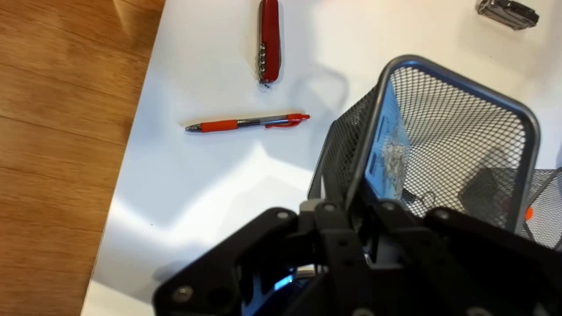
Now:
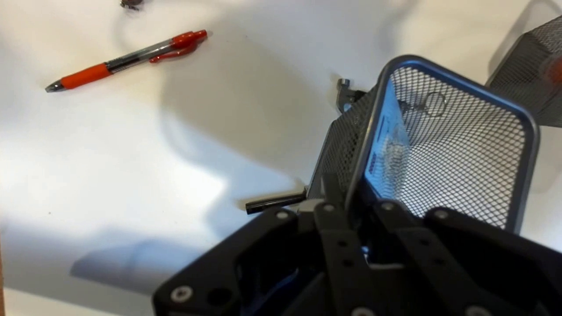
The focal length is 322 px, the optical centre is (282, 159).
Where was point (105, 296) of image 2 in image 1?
hidden
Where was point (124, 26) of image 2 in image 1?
[257, 97]
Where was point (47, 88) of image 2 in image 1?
[187, 128]
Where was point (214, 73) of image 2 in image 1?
[304, 146]
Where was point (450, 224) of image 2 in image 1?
on the gripper
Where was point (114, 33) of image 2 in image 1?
[248, 99]
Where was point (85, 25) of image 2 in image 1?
[229, 87]
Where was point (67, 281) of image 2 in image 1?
[147, 283]
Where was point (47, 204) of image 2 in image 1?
[153, 216]
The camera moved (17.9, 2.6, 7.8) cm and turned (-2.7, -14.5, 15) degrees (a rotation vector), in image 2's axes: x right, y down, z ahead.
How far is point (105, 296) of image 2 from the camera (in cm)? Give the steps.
Same point in image 1: hidden, so can't triangulate
Depth by eye ≈ 30.3 cm
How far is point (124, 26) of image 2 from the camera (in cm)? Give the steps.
Same point in image 1: (257, 97)
Lens distortion: small
Corrected for the turn = (257, 97) rotated by (2.7, 14.5, -15) degrees = (321, 79)
Shift in x = 321 - 124 = 197 px
Pixels from centre = 321 - 282 = 39 px
Depth = (focal length × move right - pixels from centre × move ahead) / shift = (322 × 17.9 - 39 × 7.8) / 197 = (5763.8 - 304.2) / 197 = 5459.6 / 197 = 27.7 cm
